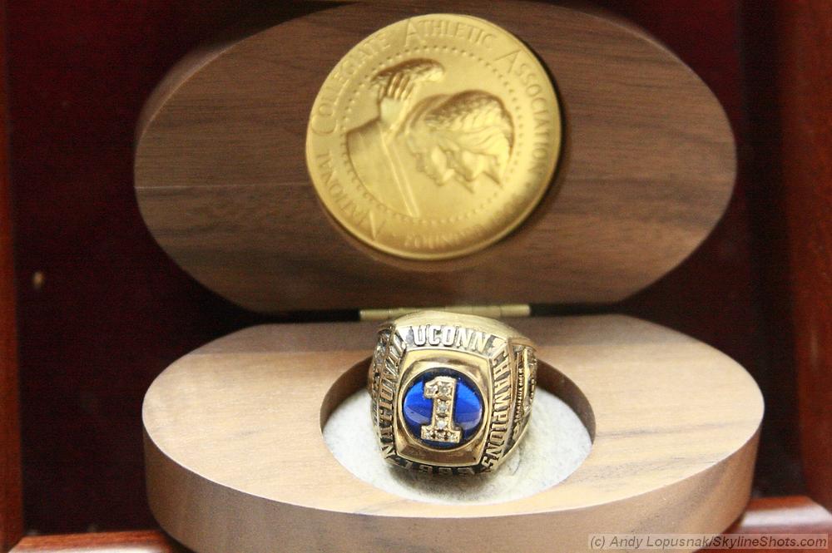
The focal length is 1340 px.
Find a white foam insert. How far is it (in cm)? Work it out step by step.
Position in the image: (501, 485)
Opposite edges: (329, 447), (586, 455)
Size in the image = √((586 - 329)² + (455 - 447)²) = 257 px
Actual size ≈ 4.0 cm
Distance from the camera = focal length · actual size / size in the image = 1340 · 4.0 / 257 = 20.9 cm
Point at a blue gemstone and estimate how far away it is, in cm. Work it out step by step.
Position in the image: (425, 407)
Opposite edges: (402, 405), (482, 409)
Size in the image = √((482 - 402)² + (409 - 405)²) = 80 px
Actual size ≈ 1.2 cm
Distance from the camera = focal length · actual size / size in the image = 1340 · 1.2 / 80 = 20.1 cm
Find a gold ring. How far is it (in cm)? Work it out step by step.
Position in the image: (450, 391)
Opposite edges: (372, 409), (535, 371)
Size in the image = √((535 - 372)² + (409 - 371)²) = 167 px
Actual size ≈ 2.5 cm
Distance from the camera = focal length · actual size / size in the image = 1340 · 2.5 / 167 = 20.1 cm
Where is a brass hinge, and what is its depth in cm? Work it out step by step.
Position in the image: (450, 308)
Opposite edges: (359, 313), (530, 308)
Size in the image = √((530 - 359)² + (313 - 308)²) = 171 px
Actual size ≈ 3.1 cm
Distance from the camera = focal length · actual size / size in the image = 1340 · 3.1 / 171 = 24.3 cm
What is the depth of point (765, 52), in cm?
24.5
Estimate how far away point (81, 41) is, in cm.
23.6
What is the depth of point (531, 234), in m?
0.236
